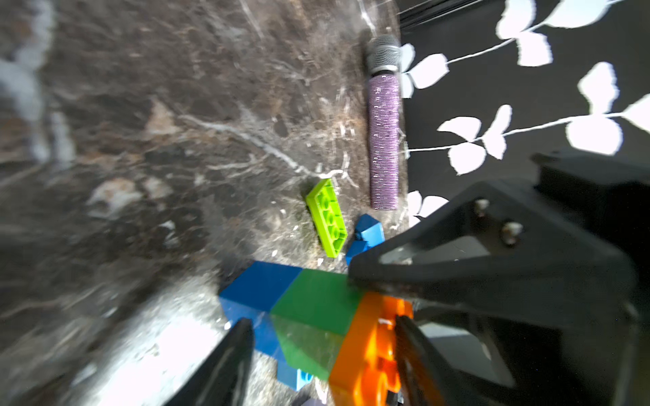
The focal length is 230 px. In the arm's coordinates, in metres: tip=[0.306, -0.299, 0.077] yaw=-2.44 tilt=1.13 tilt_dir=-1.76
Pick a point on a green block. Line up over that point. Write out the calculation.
Green block: pixel (317, 302)
Spot straight below the gripper: (319, 325)
Offset right in the image ≈ 0.004 m
Offset up in the image ≈ 0.007 m
Image right, in the arm's axes = (cos(yaw), sin(yaw)) = (cos(-2.44), sin(-2.44)) = (-0.764, -0.645)
Image up, in the arm's axes = (-sin(yaw), cos(yaw)) = (0.645, -0.764)
Move = offset right × image right + offset up × image up = 0.004 × (-0.764, -0.645) + 0.007 × (0.645, -0.764) = (0.001, -0.008) m
Goal = tip + move = (0.306, -0.299) + (0.001, -0.008) = (0.307, -0.307) m
Length of the move = √(0.001² + (-0.008)²) = 0.008 m
Lined up already (within 0.02 m)? 0.008 < 0.02, so yes
